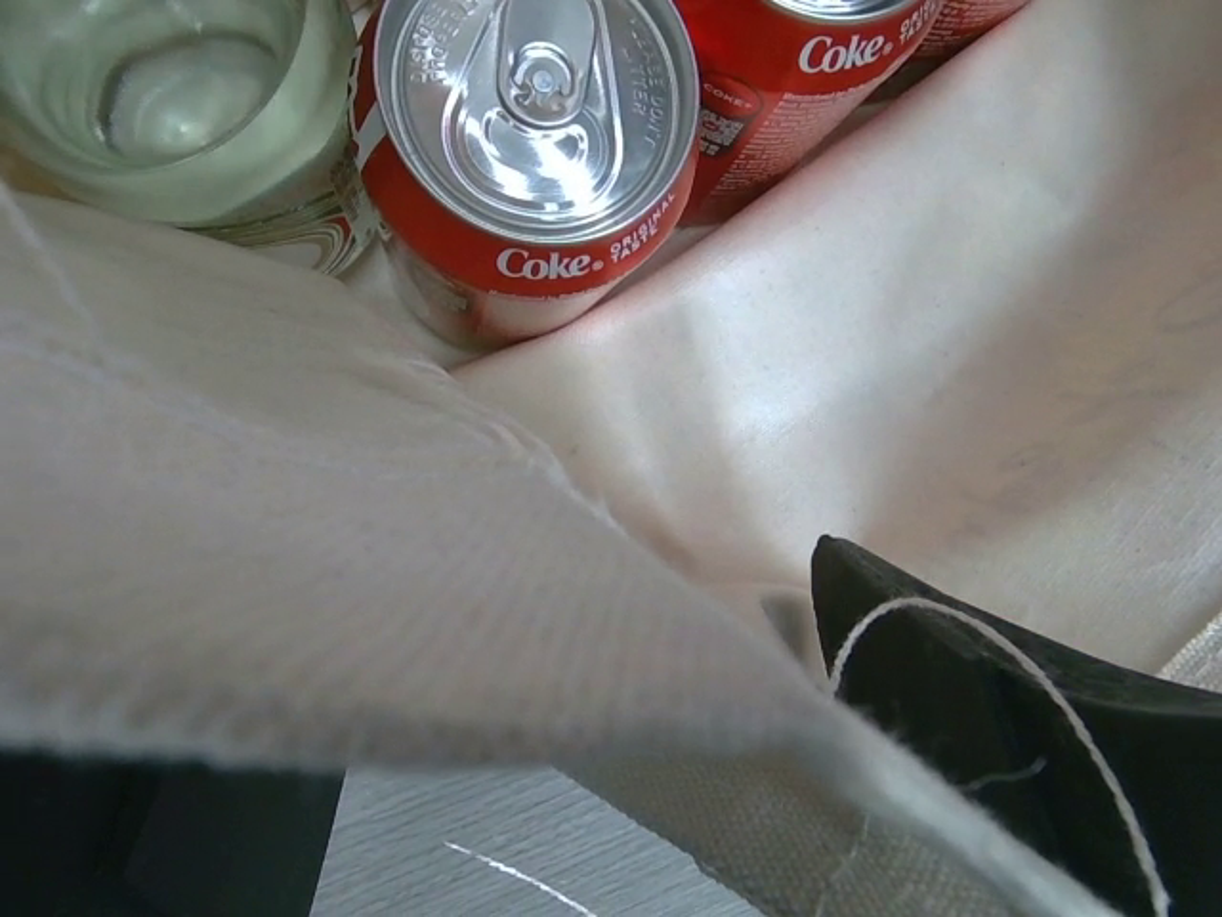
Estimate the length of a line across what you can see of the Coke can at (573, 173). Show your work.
Real span: about 7.0 cm
Edge pixels: (361, 173), (694, 173)
Span in pixels = 694 - 361 = 333 px
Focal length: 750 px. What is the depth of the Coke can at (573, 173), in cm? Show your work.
Distance = focal length * real span / span in pixels = 750 * 7.0 / 333 = 15.8 cm
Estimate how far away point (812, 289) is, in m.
0.245
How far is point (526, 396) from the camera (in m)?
0.238
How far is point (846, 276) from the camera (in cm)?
24.2
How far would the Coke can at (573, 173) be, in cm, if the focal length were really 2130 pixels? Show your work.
Distance = focal length * real span / span in pixels = 2130 * 7.0 / 333 = 44.8 cm
